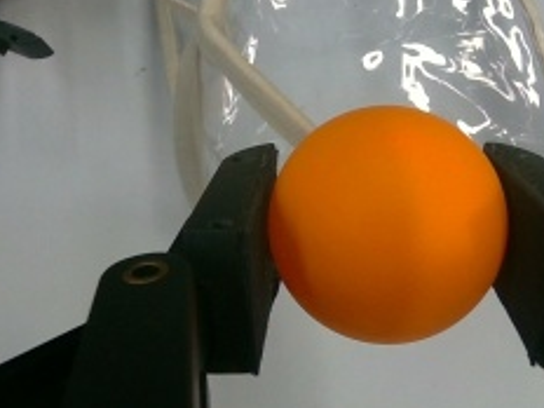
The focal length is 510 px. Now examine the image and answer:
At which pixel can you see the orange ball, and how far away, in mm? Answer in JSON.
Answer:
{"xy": [388, 223], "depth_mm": 81}

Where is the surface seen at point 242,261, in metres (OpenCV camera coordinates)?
(-0.004, 0.009, 0.078)

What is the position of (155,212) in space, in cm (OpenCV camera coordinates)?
(-7.2, 0.5, 33.8)

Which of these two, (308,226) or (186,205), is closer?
(308,226)

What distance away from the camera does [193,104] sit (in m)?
0.172

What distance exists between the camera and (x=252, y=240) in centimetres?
8.1

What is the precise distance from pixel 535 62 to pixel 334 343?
226 mm

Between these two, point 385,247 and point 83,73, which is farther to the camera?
point 83,73

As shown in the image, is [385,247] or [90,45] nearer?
[385,247]

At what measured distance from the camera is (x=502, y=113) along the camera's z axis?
1.036ft

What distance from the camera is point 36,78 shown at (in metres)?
0.365

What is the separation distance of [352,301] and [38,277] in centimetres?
30.1

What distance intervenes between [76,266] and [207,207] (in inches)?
10.96

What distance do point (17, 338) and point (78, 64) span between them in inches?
7.10

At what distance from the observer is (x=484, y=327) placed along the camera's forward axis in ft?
0.980

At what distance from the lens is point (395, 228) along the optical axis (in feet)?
0.266

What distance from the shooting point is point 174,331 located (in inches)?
2.52

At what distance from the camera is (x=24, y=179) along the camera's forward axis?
0.353 m
